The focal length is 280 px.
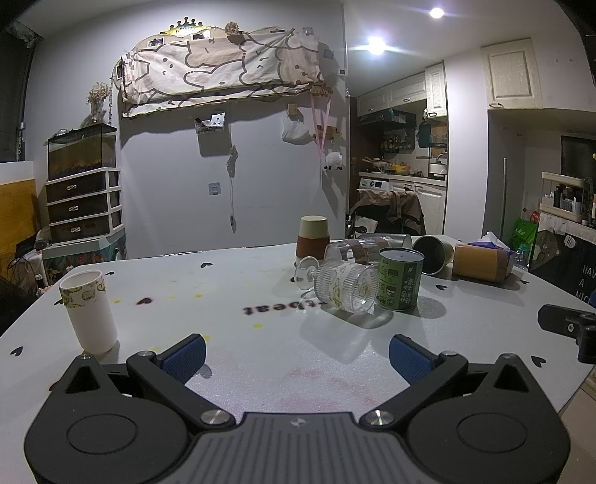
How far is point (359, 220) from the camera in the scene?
143.8 centimetres

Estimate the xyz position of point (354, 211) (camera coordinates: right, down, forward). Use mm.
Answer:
(305, -320, 1432)

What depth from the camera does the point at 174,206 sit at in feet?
3.93

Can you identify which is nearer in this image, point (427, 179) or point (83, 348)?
point (83, 348)

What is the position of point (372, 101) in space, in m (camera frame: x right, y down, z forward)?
(0.908, -2.051, 2.812)

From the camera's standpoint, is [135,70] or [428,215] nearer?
[135,70]

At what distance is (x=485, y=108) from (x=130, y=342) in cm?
218.8

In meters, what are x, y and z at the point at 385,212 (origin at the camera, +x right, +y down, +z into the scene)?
(0.475, -0.319, 1.427)

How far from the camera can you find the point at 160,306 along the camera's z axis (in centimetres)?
42.5

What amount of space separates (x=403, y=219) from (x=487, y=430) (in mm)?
1563

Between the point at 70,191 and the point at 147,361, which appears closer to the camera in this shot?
the point at 147,361

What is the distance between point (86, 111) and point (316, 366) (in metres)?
1.49

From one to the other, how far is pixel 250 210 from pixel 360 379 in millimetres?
1141

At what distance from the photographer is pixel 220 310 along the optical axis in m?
0.42

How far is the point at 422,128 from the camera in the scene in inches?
103.52

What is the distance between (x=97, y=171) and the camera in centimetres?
85.5

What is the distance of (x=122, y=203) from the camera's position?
111.6 centimetres

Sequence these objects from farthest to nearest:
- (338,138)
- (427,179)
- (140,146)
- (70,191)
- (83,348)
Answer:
(427,179), (338,138), (140,146), (70,191), (83,348)

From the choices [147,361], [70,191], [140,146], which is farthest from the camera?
[140,146]

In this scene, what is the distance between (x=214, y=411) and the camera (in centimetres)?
6.3

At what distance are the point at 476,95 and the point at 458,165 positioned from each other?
590mm

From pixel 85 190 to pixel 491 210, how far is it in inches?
93.03

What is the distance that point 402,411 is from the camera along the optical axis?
0.06m
